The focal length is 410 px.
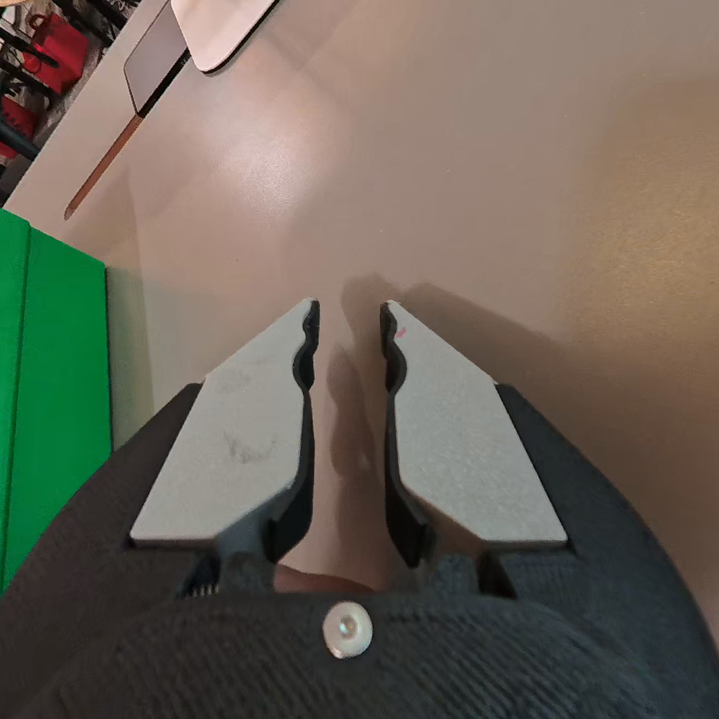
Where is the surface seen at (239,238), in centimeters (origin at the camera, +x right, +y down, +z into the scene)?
(-6.6, -6.6, 22.0)

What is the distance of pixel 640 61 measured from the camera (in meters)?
0.128

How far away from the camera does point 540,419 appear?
0.286 feet

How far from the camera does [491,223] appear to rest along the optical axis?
5.66 inches

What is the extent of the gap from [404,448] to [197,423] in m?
0.042

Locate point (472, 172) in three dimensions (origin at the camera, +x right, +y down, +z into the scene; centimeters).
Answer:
(4.1, -7.0, 15.2)

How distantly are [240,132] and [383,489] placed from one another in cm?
22.3

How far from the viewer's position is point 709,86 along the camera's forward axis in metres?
0.117

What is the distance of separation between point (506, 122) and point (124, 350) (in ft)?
0.804

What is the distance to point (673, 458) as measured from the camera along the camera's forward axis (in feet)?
0.344

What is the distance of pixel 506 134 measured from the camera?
5.83 inches

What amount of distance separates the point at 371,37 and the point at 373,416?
18.8 centimetres

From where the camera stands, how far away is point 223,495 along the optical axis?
70 mm

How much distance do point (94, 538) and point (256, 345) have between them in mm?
55

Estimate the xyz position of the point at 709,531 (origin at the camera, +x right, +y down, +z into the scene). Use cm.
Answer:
(8.0, 3.9, 9.9)

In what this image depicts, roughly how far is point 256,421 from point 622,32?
6.65 inches

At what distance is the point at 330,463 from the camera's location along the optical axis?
0.159 m

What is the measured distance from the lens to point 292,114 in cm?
21.9
